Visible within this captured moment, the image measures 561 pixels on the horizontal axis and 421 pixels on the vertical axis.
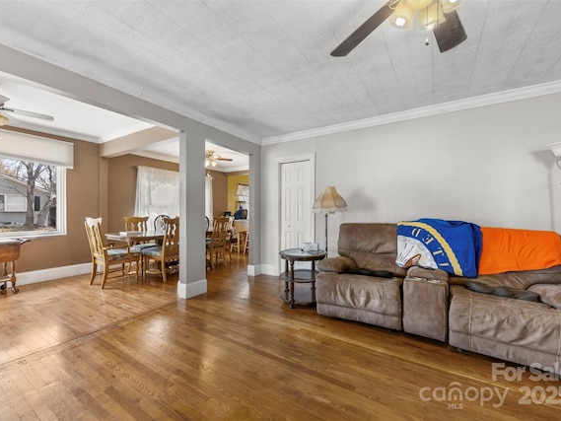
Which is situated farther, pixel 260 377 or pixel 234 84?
pixel 234 84

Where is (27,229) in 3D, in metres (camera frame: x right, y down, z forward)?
(-4.26, 0.31, 4.13)

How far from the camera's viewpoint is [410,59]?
7.51ft

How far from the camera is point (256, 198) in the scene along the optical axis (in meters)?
4.64

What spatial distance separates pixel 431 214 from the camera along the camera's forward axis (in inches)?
129

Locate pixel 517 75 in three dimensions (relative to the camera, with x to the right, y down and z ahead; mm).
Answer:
(2387, -1364, 2536)

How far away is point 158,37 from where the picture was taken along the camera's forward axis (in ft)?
6.41

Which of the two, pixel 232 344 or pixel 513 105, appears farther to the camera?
pixel 513 105

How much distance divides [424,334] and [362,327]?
559 mm

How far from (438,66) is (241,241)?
20.0 feet

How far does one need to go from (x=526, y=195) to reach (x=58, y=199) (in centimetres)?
692

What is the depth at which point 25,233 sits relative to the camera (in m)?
4.07

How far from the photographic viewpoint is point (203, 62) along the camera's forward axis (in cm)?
229

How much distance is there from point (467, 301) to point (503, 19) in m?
2.15

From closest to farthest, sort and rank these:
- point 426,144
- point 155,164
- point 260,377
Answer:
1. point 260,377
2. point 426,144
3. point 155,164

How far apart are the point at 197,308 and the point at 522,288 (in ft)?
11.2

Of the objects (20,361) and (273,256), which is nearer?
(20,361)

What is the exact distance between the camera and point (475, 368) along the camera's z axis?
1923mm

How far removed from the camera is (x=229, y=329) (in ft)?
8.09

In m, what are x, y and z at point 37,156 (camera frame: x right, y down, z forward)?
(-3.95, -0.88, 4.00)

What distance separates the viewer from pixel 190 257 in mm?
3372

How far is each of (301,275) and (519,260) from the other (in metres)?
2.33

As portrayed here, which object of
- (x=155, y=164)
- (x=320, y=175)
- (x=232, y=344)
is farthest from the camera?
(x=155, y=164)
